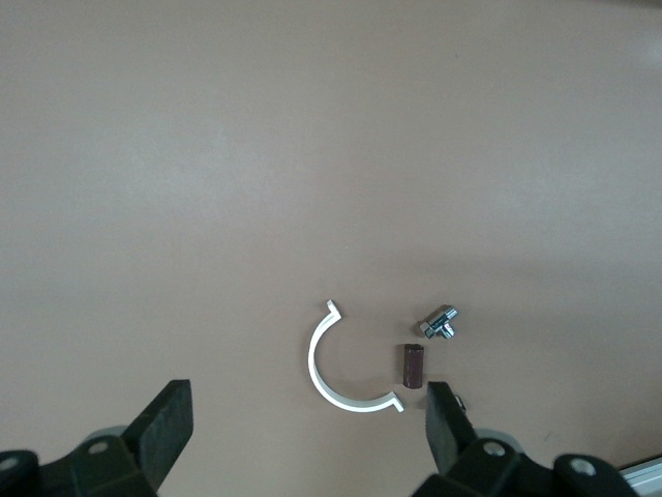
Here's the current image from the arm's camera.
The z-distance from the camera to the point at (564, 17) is fifty-seven centimetres.
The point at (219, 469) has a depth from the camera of sixty-four centimetres.
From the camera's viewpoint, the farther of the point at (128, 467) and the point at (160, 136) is the point at (160, 136).
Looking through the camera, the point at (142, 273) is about sixty centimetres away.
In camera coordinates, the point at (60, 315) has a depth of sixty-one centimetres.
